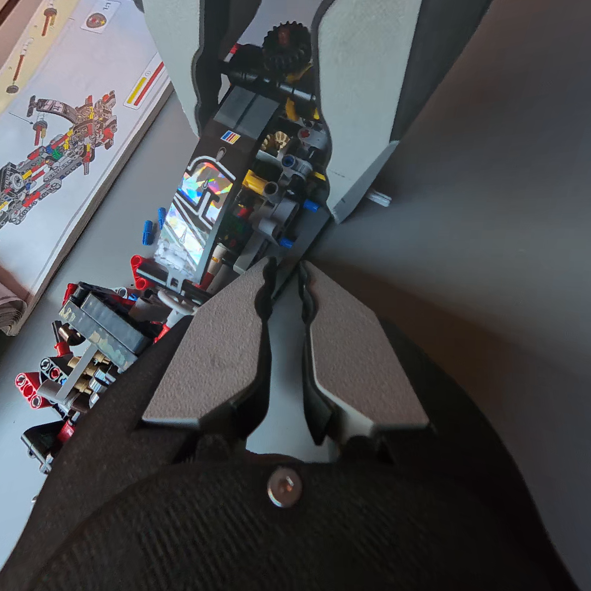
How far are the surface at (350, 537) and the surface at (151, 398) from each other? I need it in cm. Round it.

5 cm

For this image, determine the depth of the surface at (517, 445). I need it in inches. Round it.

5 in

